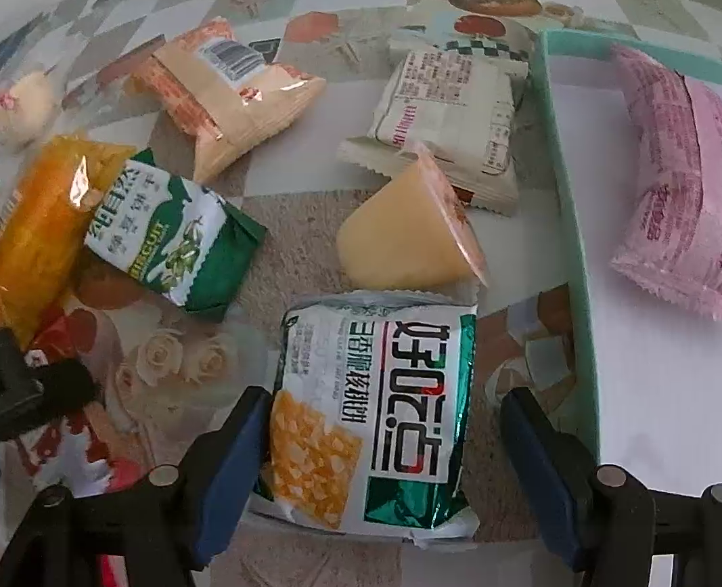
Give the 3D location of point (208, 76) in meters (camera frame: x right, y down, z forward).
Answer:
(-0.064, -0.088, 0.146)

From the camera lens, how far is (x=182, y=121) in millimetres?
146

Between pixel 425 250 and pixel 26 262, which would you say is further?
pixel 26 262

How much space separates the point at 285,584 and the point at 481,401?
0.090 m

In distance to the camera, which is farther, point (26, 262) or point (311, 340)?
point (26, 262)

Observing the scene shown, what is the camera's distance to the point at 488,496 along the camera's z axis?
0.114 metres

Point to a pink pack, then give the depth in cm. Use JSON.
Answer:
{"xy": [689, 191], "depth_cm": 9.6}

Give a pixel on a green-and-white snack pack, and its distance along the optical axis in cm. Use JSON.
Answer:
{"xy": [378, 401], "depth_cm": 9.9}

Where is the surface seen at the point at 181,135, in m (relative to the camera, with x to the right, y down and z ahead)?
(-0.090, -0.077, 0.182)

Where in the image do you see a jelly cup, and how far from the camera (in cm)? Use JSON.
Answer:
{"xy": [405, 239], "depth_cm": 11.2}

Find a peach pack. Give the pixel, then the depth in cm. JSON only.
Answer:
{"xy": [229, 90], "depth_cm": 14.3}

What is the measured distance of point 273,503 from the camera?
9.9 centimetres

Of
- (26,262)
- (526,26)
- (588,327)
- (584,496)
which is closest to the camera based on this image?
(584,496)

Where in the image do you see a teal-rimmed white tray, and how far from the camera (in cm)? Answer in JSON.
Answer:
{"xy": [574, 225], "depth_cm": 10.7}

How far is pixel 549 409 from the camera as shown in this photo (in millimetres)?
119

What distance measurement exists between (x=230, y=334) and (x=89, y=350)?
0.072 m

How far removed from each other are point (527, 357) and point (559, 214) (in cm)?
5.5

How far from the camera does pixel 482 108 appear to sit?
13.7cm

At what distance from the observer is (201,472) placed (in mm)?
77

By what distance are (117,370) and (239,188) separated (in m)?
0.091

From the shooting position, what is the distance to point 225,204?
0.447ft

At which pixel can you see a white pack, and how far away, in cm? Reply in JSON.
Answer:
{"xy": [453, 117], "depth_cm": 13.8}

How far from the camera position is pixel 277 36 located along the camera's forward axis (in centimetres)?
19.6
